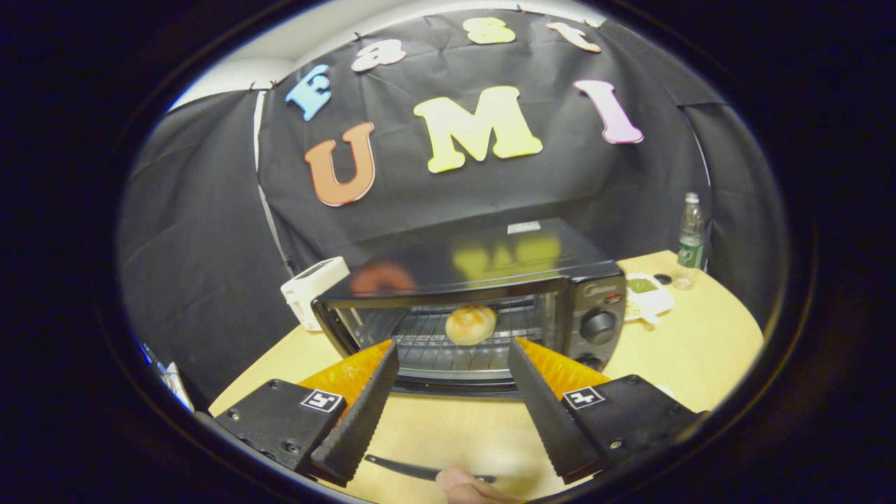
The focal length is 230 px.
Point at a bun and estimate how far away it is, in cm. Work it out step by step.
Location: (471, 320)
Opposite edges: (445, 324), (495, 324)
Size in the image = 495 - 445 = 50 px
True size ≈ 7.0 cm
Depth = focal length * true size / size in the image = 230 * 7.0 / 50 = 32.2 cm
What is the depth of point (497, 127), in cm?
59.8
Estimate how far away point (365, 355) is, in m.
0.123
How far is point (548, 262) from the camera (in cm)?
19.8
